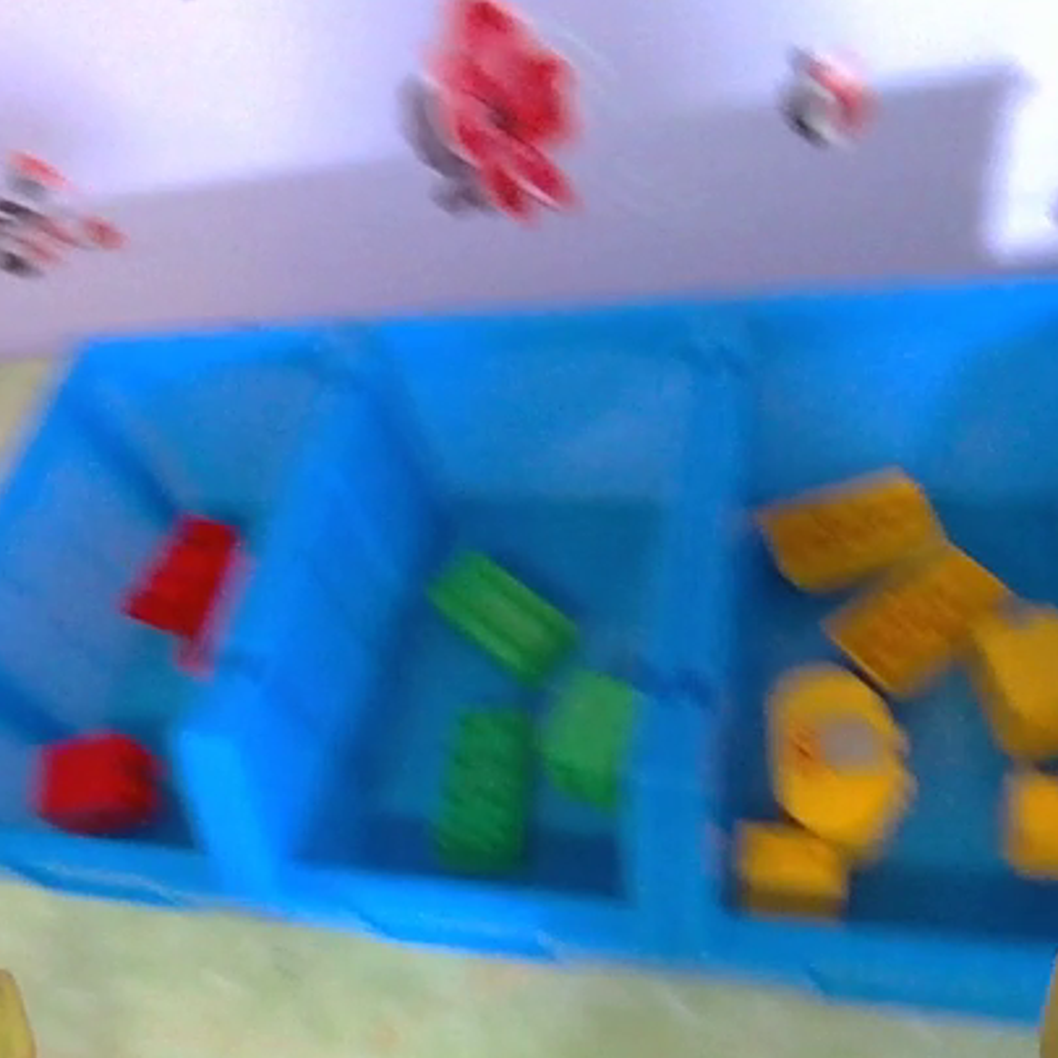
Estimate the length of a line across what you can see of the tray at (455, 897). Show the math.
Actual size ~ 24.3 cm
Opposite edges: (558, 314), (592, 956)
Size in pixels = sqrt((592 - 558)**2 + (956 - 314)**2) = 643 px
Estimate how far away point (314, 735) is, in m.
0.38
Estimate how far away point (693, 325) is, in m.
0.38
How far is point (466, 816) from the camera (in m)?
0.40
